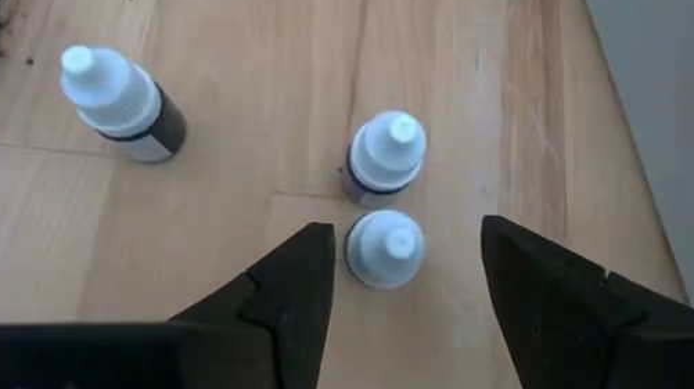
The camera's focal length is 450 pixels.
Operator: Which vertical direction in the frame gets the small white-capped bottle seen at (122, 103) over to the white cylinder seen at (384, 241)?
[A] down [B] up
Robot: [A]
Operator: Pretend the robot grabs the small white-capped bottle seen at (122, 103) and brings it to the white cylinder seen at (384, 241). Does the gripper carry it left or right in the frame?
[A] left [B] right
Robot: [B]
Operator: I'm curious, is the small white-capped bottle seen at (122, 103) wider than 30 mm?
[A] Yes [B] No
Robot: [B]
